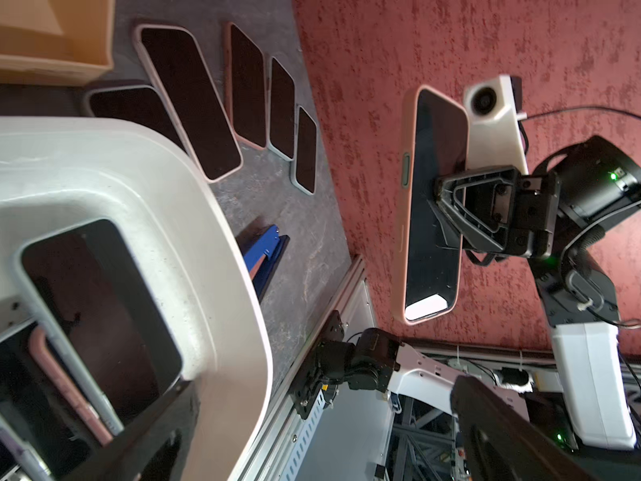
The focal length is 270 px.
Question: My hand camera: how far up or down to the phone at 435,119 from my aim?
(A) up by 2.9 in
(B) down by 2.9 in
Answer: (A)

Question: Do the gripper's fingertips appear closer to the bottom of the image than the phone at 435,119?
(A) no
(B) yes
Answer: (B)

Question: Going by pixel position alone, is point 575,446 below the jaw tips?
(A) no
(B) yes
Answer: (B)

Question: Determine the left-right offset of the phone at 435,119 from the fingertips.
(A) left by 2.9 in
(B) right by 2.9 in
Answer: (B)

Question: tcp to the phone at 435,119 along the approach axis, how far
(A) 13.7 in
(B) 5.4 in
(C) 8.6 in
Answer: (B)

